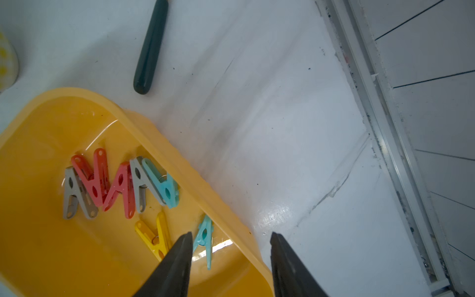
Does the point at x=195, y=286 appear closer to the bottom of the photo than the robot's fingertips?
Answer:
Yes
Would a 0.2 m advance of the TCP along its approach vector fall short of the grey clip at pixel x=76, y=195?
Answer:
No
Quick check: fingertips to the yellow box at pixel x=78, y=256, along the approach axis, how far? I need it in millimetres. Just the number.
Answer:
46
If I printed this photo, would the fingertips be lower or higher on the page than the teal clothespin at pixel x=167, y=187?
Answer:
Lower
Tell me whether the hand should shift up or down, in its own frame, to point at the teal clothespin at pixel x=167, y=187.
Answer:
down
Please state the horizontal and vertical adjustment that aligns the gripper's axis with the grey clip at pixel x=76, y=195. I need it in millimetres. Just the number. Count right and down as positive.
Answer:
(-165, 32)
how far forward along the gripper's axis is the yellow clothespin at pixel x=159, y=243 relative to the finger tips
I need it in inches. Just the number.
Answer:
2.2
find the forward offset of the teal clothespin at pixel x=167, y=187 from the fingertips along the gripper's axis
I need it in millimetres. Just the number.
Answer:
74
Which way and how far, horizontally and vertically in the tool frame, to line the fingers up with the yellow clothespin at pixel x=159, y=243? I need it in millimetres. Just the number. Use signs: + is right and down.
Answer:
(-81, 79)
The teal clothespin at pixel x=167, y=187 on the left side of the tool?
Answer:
Yes
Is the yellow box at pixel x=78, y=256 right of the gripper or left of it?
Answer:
left
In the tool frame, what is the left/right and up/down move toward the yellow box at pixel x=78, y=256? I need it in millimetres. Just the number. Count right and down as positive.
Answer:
(-164, 86)
